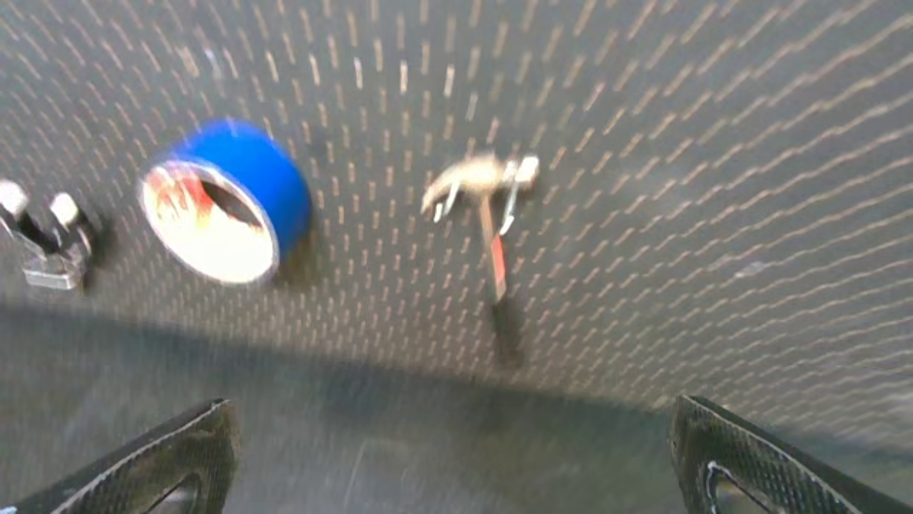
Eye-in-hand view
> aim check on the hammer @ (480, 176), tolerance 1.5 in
Yes
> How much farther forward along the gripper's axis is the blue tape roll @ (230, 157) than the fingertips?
7.5 in
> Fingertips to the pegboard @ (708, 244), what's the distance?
9.6 in
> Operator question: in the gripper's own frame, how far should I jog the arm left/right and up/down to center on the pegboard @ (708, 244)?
5.9 in right, 2.0 in down
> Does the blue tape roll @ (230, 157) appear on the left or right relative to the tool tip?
Left
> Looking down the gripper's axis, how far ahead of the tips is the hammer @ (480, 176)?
7.5 in
